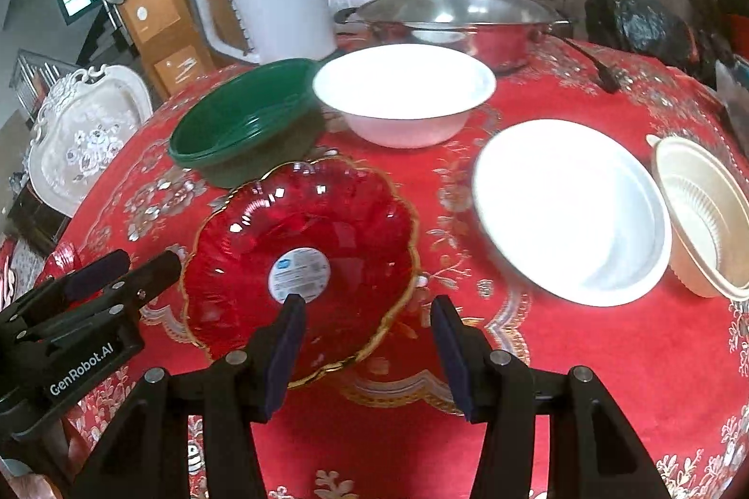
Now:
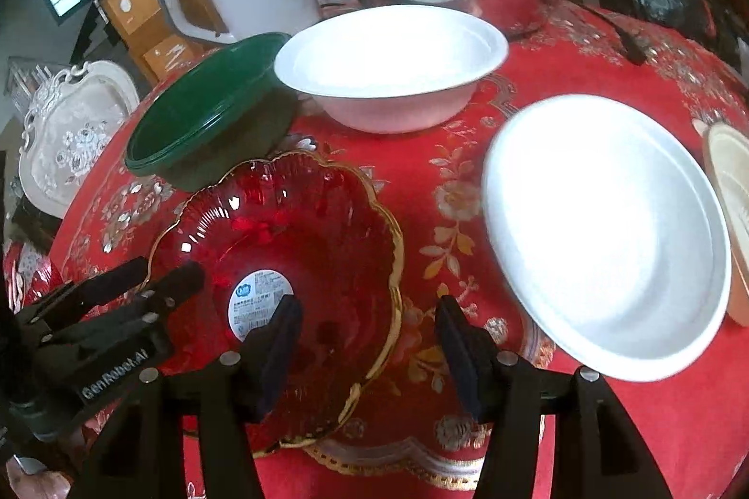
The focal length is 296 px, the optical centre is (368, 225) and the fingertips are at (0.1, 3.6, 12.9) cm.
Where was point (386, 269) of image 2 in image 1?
[403, 246]
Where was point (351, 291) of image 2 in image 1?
[374, 263]
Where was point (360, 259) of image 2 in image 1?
[382, 239]
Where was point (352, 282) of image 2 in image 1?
[375, 256]
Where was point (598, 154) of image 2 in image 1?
[563, 163]
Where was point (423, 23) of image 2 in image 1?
[430, 61]
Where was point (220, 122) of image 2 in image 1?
[267, 129]
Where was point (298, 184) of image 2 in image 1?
[336, 181]
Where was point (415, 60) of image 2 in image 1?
[421, 91]
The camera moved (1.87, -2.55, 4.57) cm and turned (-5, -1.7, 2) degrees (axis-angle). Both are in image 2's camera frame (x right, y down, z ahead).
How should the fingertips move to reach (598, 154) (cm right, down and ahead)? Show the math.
In image 1: (563, 163)
Lens distortion: noticeable, but triangulation still works here
With the camera's turn undone = (563, 163) rotated by (5, 1.7, -2) degrees = (578, 127)
Parallax in y = 127 − 154 = -27 px
Pixels from centre = 127 − 225 = -98 px
Depth = (focal length × move down − pixels from centre × move ahead) / parallax = (296 × (-2.55) − (-98) × 4.57) / (-27) = (-754.8 − (-447.86)) / (-27) = -306.94 / (-27) = 11.4 cm
Right of the camera ≈ 11.8 cm
Down from the camera ≈ -3.7 cm
Offset = (right, down, depth) − fingertips = (11.8, -3.7, 11.4) − (0.1, 3.6, 12.9) = (11.7, -7.3, -1.5) cm
Would closing now pinch that exact spot? no
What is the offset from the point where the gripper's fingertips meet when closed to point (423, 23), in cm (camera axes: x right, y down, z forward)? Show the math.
In image 1: (430, 61)
Lens distortion: noticeable, but triangulation still works here
With the camera's turn undone = (430, 61) rotated by (5, 1.7, -2) degrees = (436, 22)
Parallax in x = 436 − 423 = 13 px
Pixels from centre = 436 − 368 = 68 px
Depth = (focal length × move right − pixels from centre × move ahead) / parallax = (296 × 1.87 − 68 × 4.57) / 13 = (553.52 − 310.76) / 13 = 242.76 / 13 = 18.7 cm
Right of the camera ≈ 4.3 cm
Down from the camera ≈ -15.7 cm
Offset = (right, down, depth) − fingertips = (4.3, -15.7, 18.7) − (0.1, 3.6, 12.9) = (4.2, -19.3, 5.8) cm
Would closing now pinch that exact spot? no
